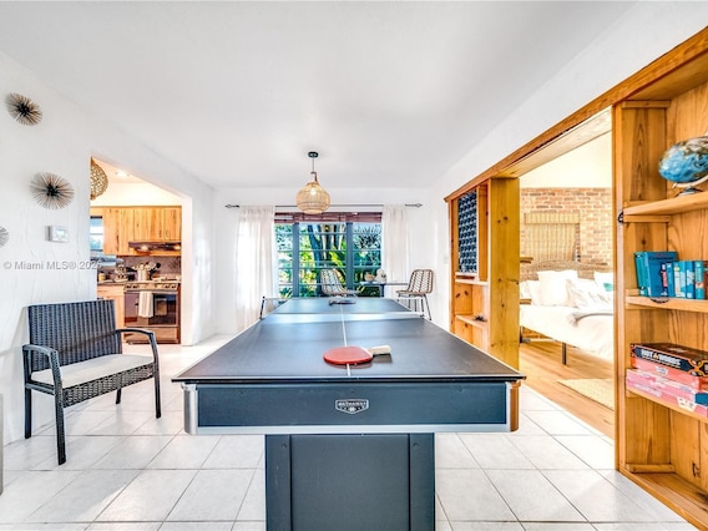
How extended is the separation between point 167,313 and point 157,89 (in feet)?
11.6

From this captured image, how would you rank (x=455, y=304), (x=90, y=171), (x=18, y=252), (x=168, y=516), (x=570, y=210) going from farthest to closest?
(x=570, y=210), (x=455, y=304), (x=90, y=171), (x=18, y=252), (x=168, y=516)

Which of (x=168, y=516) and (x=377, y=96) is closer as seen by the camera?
(x=168, y=516)

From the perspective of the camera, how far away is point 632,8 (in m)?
1.82

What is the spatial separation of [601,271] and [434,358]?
5.36 m

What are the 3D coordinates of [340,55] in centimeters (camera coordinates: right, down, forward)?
(-9, -132, 213)

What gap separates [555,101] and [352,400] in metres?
2.55

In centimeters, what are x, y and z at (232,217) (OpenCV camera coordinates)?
(-213, -84, 582)

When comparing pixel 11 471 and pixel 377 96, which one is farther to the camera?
pixel 377 96

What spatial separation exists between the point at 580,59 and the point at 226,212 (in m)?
5.15

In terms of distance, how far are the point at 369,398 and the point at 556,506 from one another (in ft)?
4.27

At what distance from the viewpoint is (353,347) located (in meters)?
1.43

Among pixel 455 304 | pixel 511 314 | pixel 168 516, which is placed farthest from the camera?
pixel 455 304

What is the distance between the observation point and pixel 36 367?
7.03 feet

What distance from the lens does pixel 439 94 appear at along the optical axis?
8.73ft

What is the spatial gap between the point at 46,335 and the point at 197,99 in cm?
203

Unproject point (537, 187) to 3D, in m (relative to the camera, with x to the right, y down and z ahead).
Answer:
(2.91, -1.24, 5.51)

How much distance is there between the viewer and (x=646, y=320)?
189 centimetres

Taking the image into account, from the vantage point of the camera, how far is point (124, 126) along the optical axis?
316 centimetres

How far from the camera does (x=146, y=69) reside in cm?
222

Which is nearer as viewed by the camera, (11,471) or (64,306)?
(11,471)

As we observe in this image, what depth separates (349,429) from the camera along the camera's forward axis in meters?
1.09

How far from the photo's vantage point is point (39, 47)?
2.02 metres
